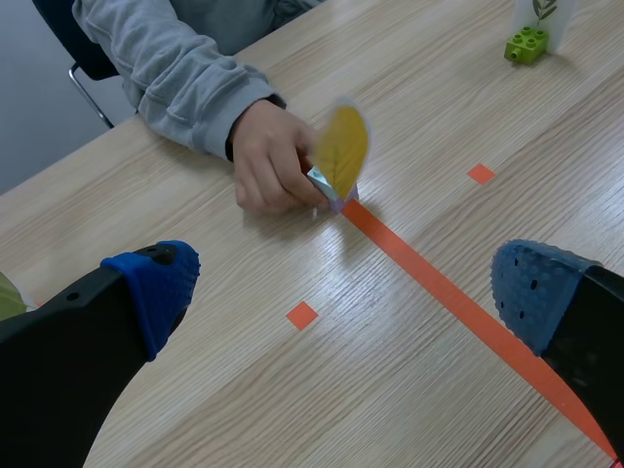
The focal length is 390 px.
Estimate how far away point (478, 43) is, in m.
0.444
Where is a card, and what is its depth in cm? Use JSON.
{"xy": [341, 148], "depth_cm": 30.0}
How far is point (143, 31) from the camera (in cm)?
41.8
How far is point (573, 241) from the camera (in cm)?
30.6
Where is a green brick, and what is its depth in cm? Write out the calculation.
Position in the image: (526, 44)
Opposite edges: (507, 41), (546, 49)
Span in the image = sqrt((546 - 507)**2 + (49 - 41)**2) = 40 px
Real span ~ 4.3 cm
Distance = focal length * real span / span in the image = 390 * 4.3 / 40 = 41.9 cm
